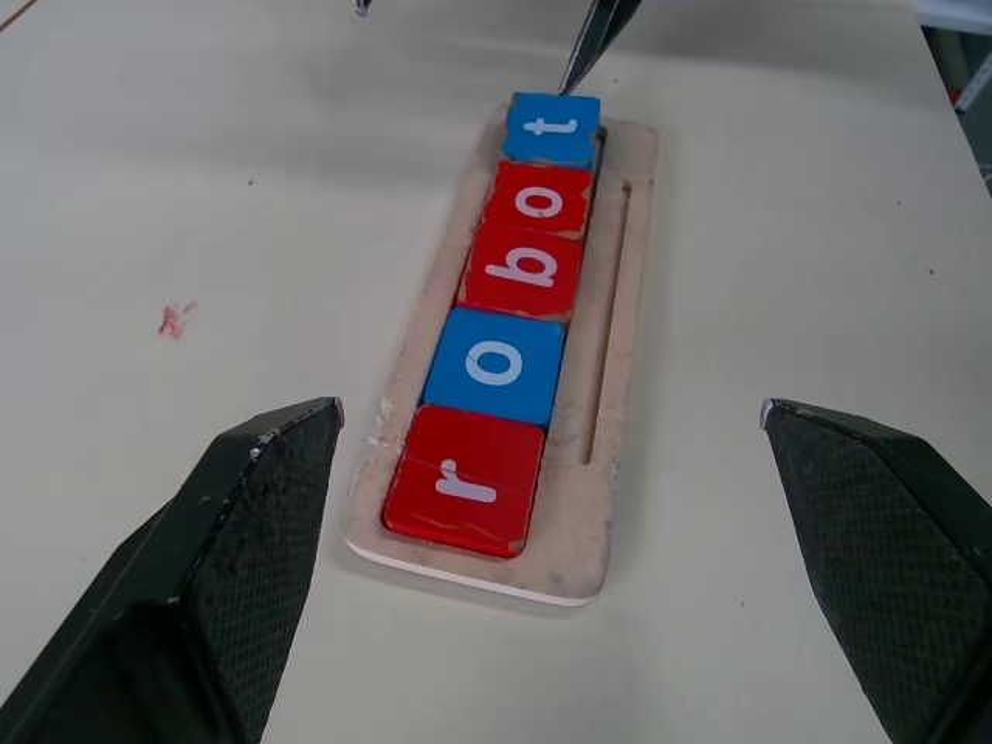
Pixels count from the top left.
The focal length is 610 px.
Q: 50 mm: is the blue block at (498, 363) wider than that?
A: no
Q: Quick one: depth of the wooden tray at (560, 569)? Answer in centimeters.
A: around 13.5 cm
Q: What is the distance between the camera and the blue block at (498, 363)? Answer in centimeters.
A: around 15.8 cm
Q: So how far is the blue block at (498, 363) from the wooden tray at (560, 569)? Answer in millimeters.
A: around 53 mm
